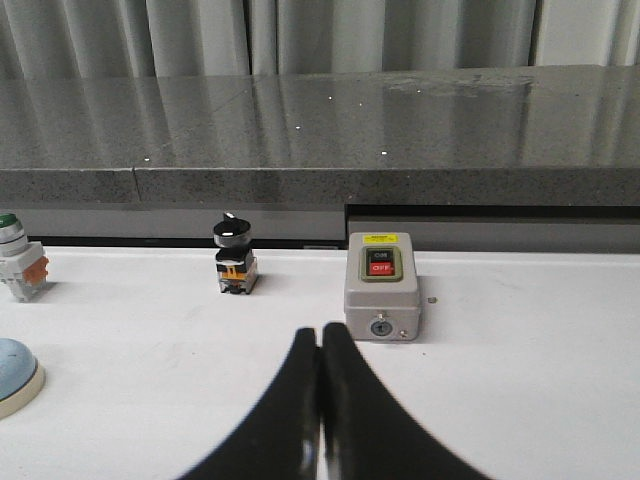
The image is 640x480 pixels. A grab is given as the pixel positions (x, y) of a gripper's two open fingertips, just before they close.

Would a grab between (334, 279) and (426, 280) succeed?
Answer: Yes

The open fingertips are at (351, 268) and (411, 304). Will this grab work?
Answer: No

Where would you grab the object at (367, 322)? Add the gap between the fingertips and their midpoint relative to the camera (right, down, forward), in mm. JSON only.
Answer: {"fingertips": [[334, 287], [426, 288]], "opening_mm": 79, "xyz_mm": [55, 52, 429]}

